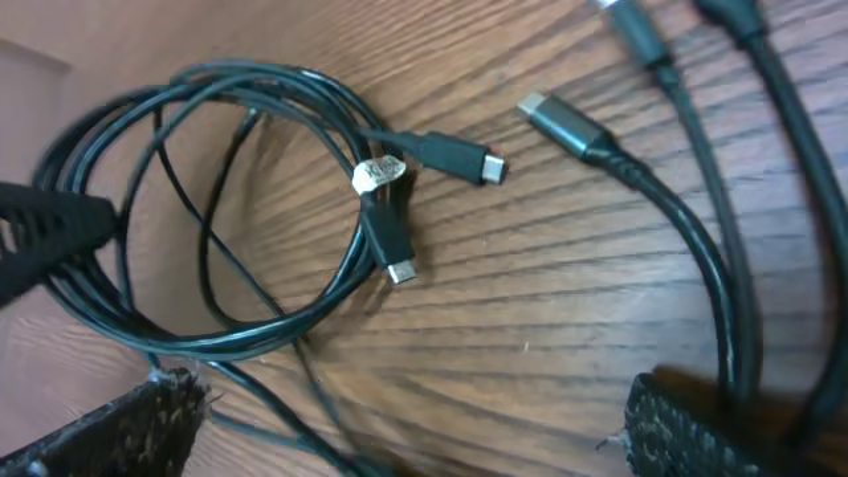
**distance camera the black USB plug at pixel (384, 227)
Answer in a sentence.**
The distance from the camera to the black USB plug at pixel (384, 227) is 14.1 cm.

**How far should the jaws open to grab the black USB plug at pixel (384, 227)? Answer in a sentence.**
The real width of the black USB plug at pixel (384, 227) is roughly 1.3 cm.

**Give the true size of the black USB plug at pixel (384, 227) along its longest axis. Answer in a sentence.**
The estimated length of the black USB plug at pixel (384, 227) is 2.7 cm.

